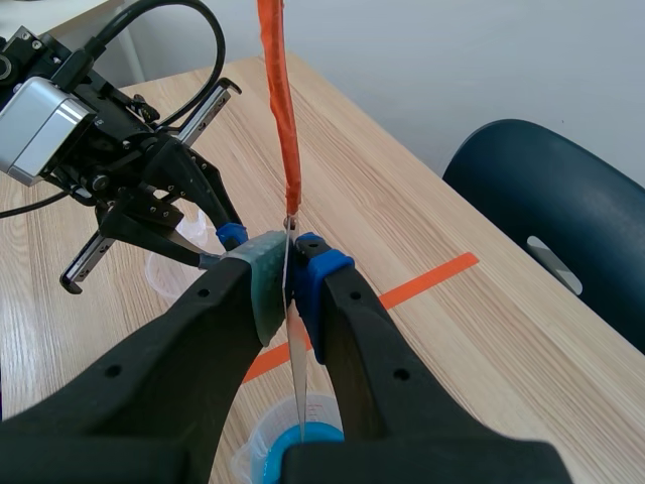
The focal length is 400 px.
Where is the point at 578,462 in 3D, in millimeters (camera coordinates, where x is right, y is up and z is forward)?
(226, -201, 351)

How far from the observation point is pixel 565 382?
0.398 meters

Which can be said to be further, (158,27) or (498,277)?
(158,27)

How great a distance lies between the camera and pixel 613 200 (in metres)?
0.494

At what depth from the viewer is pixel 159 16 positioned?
1.016 meters

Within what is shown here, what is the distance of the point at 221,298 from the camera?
3.35 inches

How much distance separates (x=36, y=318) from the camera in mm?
446

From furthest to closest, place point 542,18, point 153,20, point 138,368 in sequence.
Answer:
point 153,20
point 542,18
point 138,368

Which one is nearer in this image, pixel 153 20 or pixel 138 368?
pixel 138 368

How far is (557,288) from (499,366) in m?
0.137

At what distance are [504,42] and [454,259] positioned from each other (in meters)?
0.581

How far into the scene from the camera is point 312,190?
0.586 meters

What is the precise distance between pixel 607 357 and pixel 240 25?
3.161 ft

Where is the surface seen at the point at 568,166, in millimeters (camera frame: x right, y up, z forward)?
(328, 100, 533)

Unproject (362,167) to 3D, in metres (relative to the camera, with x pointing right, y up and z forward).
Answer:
(0.052, 0.113, 0.620)

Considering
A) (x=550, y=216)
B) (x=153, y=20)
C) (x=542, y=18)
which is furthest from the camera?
(x=153, y=20)

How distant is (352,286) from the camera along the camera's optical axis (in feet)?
0.305

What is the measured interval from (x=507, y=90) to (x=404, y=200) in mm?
519

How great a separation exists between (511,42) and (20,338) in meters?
0.969

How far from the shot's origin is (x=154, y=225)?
279 millimetres

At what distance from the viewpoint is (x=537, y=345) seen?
42.5cm

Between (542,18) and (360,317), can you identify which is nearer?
(360,317)

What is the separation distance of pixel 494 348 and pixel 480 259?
122 millimetres
